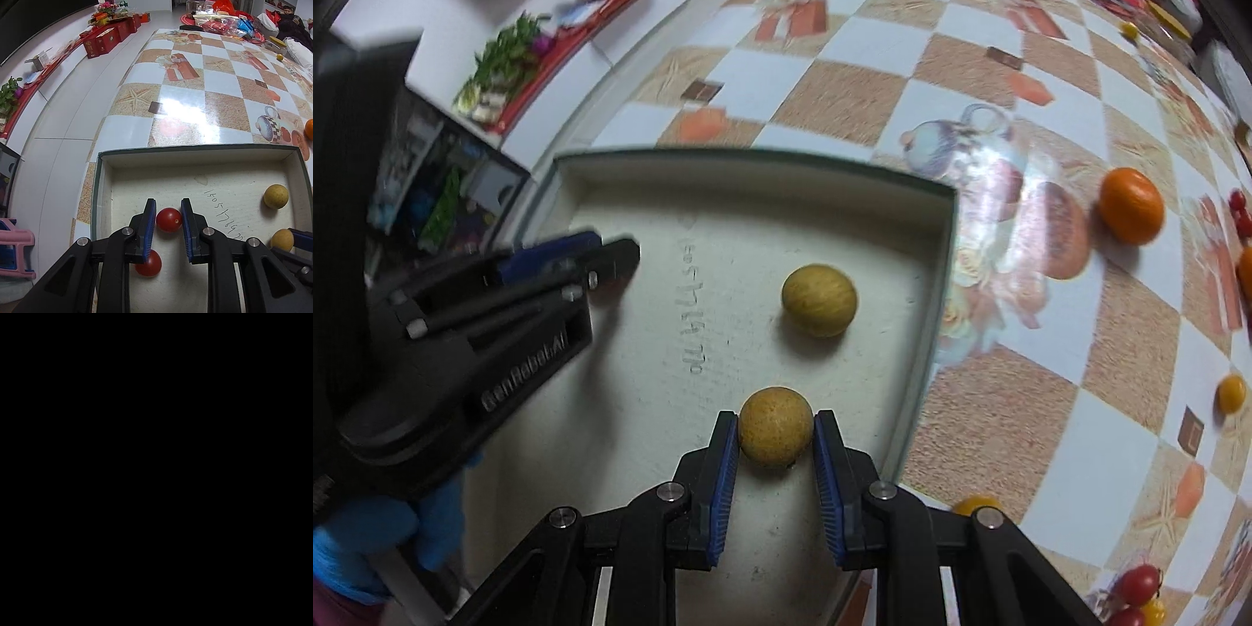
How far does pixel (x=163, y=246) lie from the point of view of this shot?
4.5 in.

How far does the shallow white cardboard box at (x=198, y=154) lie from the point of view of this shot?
4.9 in.

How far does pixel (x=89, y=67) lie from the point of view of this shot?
52.7 in.

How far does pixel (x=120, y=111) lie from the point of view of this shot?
7.3 in.

